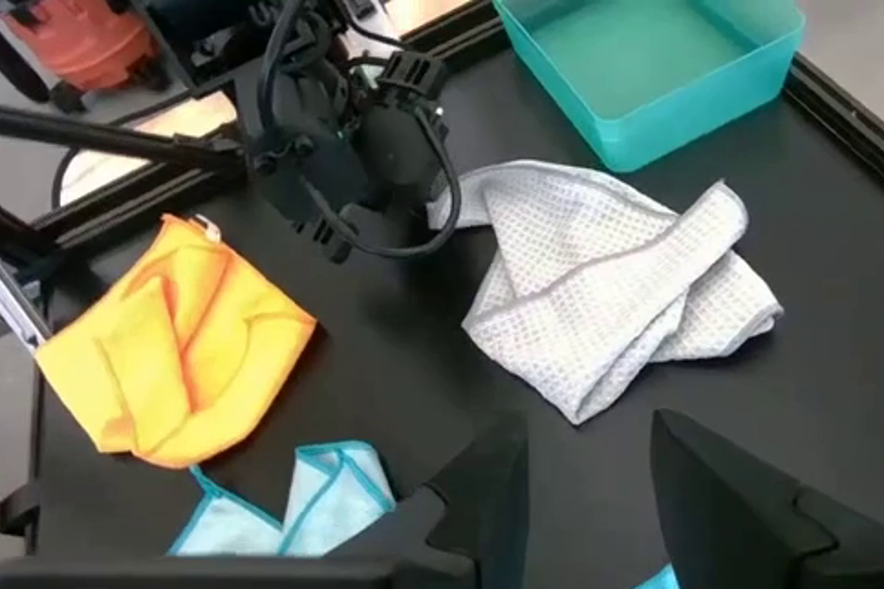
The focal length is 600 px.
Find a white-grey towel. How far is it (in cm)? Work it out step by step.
Pixel: (612, 300)
Edge pixels: (464, 320), (747, 216)
Size in the image = sqrt((747 - 464)^2 + (320 - 216)^2) = 302 px
True size ≈ 22.4 cm
Distance from the camera = focal length * true size / size in the image = 600 * 22.4 / 302 = 44.5 cm
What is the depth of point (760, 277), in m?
0.43
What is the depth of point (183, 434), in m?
0.45
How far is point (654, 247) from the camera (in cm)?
44.1
